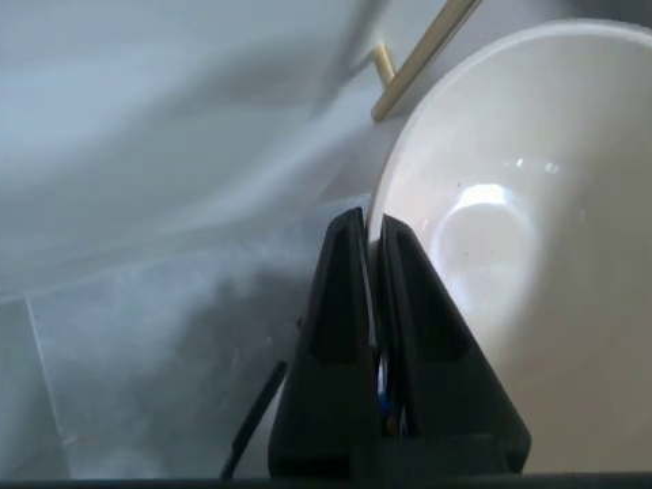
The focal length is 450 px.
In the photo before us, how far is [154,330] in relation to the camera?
75.6cm

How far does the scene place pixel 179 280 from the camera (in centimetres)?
76.8

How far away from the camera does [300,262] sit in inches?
32.46

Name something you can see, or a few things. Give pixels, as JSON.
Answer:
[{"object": "bowl", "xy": [556, 258]}]

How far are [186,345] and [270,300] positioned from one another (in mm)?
163

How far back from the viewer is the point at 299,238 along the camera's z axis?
0.825m

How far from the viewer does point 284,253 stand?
817 millimetres

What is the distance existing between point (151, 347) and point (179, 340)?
0.047 meters

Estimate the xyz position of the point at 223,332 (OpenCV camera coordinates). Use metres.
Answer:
(-0.180, 0.155, 0.784)

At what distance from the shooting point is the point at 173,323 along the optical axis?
2.509 ft

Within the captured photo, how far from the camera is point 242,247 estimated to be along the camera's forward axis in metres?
0.797

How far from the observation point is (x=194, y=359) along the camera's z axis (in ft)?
2.526

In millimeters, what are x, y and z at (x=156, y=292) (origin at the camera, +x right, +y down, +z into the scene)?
(-287, 82, 758)

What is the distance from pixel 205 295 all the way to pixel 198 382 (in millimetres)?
151

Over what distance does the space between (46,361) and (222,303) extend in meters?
0.287
